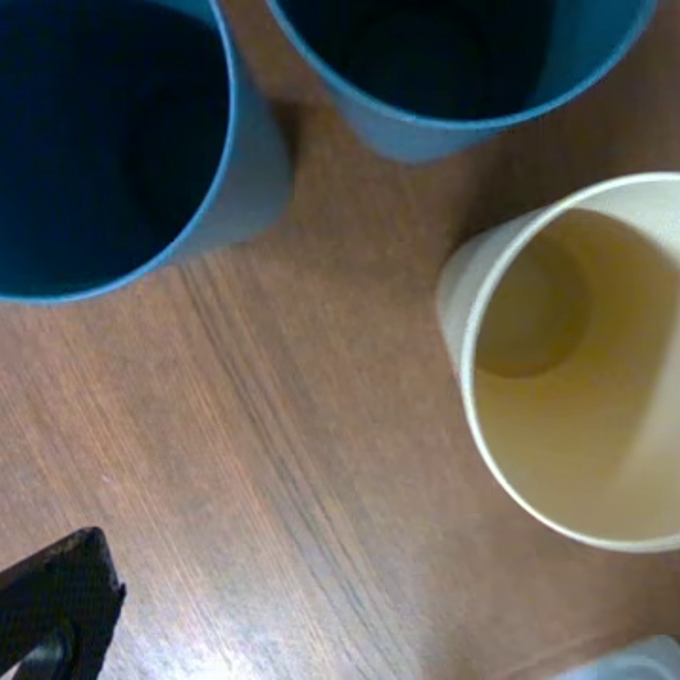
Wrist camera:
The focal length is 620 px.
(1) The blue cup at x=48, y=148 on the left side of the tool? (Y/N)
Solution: Y
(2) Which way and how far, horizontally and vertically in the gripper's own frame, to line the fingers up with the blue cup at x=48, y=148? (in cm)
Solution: 12.4 centimeters left, 4.1 centimeters up
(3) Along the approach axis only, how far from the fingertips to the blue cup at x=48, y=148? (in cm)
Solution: approximately 14.2 centimeters
